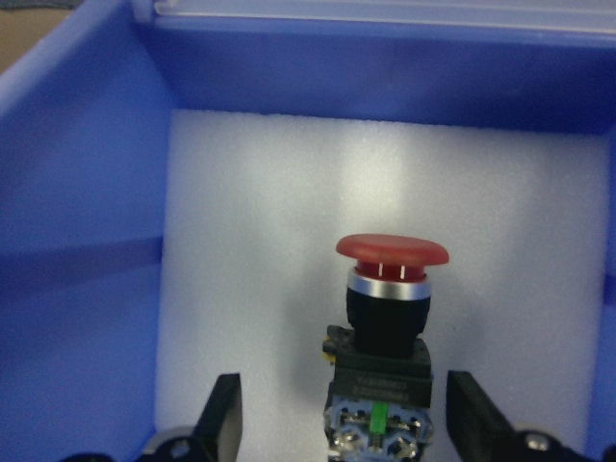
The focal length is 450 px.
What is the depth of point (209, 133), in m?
0.183
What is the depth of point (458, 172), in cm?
17.5
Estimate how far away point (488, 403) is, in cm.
12.7
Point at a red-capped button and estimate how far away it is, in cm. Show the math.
Position in the image: (386, 257)
Edge pixels: (339, 252), (444, 263)
Size in pixels = sqrt((444 - 339)^2 + (263 - 252)^2) = 106 px
Actual size: about 3.7 cm
Depth = focal length * actual size / size in pixels = 450 * 3.7 / 106 = 15.7 cm
